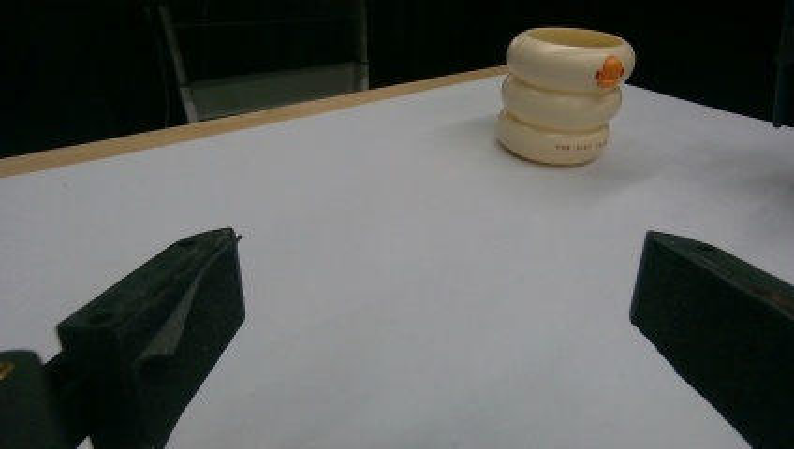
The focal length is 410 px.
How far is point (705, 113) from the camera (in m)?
0.484
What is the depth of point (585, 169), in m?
0.358
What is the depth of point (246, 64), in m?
1.579
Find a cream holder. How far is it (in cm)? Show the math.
Pixel: (566, 96)
Endpoints: (503, 87), (620, 105)
Apparent size = sqrt((620 - 503)^2 + (105 - 87)^2) = 118 px
Real size ≈ 9.5 cm
Distance = focal length * real size / apparent size = 410 * 9.5 / 118 = 33.0 cm
